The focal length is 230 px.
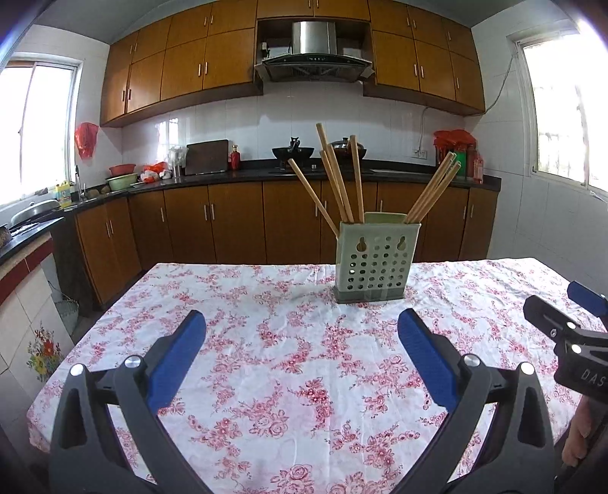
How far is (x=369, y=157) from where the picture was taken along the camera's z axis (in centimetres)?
185.6

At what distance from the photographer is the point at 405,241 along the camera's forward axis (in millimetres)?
339

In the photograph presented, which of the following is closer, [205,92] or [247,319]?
[247,319]

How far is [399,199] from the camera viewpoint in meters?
1.443

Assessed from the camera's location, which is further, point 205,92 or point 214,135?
point 214,135

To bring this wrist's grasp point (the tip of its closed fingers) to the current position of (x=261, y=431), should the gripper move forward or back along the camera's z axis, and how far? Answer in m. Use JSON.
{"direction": "forward", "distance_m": 0.038}

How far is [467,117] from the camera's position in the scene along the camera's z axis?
160.1cm

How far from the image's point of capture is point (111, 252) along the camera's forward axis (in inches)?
49.56

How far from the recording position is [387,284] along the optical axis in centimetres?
37.1

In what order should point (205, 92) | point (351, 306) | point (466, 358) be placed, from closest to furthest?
1. point (466, 358)
2. point (351, 306)
3. point (205, 92)

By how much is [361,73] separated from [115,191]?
233.0 centimetres

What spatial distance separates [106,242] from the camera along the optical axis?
120.7 cm

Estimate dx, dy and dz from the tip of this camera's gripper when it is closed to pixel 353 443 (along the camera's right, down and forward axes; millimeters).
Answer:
(47, 145, 25)

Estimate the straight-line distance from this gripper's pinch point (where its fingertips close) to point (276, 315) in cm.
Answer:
23.2

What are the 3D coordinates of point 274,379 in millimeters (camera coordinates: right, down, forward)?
(-32, 149, 233)

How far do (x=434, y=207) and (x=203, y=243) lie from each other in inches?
65.59

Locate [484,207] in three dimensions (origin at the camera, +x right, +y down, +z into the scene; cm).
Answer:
(145.9, -32.3, 143.6)

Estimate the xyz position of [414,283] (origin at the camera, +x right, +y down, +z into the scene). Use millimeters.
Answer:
(225, 71, 431)

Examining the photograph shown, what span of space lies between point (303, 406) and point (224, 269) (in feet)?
1.174

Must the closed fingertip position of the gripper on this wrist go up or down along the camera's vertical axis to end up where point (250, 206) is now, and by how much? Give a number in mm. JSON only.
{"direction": "up", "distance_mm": 298}

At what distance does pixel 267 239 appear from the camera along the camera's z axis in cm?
154.6

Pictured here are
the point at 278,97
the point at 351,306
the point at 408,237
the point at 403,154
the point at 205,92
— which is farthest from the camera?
the point at 403,154

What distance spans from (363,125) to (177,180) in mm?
1582

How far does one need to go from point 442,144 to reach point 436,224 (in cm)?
80.8

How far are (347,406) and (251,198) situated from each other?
4.533 ft

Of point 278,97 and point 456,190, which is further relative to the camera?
point 278,97

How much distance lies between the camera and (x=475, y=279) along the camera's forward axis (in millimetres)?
426
